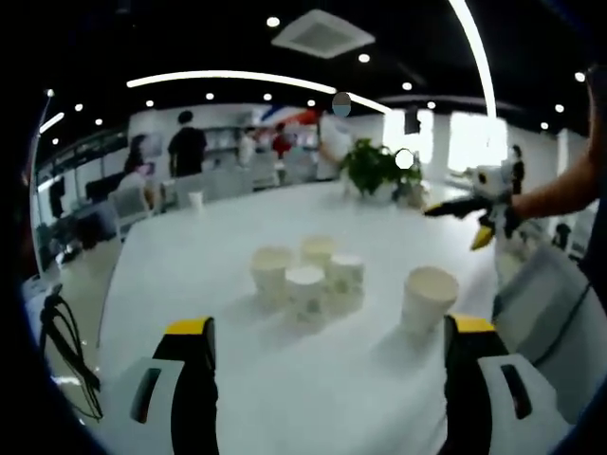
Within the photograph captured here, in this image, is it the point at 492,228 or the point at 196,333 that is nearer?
the point at 196,333

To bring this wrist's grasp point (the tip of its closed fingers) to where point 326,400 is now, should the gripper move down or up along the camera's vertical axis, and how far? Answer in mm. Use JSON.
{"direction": "down", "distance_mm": 131}

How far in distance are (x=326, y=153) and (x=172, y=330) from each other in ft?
5.448

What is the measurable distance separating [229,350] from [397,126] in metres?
6.092

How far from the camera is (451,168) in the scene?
13.639 ft

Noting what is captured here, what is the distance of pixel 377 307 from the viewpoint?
306 mm

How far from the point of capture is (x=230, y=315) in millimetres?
279

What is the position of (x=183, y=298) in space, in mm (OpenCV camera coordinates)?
(-261, 121, 297)

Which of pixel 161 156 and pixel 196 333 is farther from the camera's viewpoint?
pixel 161 156

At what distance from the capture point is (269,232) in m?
0.591

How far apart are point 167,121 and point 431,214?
506.1 cm

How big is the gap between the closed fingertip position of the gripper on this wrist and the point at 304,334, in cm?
16.4

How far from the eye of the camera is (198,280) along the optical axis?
0.355 m

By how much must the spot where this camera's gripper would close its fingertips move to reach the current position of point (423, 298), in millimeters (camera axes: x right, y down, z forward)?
(113, 21, 72)

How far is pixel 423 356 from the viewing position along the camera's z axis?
207 mm

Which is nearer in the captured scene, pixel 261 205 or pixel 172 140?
pixel 261 205

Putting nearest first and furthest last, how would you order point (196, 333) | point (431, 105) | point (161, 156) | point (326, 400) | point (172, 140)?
point (196, 333) < point (326, 400) < point (172, 140) < point (161, 156) < point (431, 105)

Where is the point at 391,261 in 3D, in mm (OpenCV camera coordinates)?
(155, 64, 442)

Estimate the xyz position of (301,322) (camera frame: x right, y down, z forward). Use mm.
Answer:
(-31, 126, 264)

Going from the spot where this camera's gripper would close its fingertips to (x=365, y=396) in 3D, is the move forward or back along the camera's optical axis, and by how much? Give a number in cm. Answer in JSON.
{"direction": "forward", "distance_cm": 4.1}

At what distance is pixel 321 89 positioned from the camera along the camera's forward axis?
11.826ft

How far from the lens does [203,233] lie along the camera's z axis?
579 mm

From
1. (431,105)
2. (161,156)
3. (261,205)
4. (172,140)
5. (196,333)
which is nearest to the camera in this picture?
(196,333)

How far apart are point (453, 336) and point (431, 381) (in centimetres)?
16.7

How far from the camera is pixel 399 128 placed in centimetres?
489.0

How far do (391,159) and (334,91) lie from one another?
408.3 centimetres

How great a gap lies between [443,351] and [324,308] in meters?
0.185
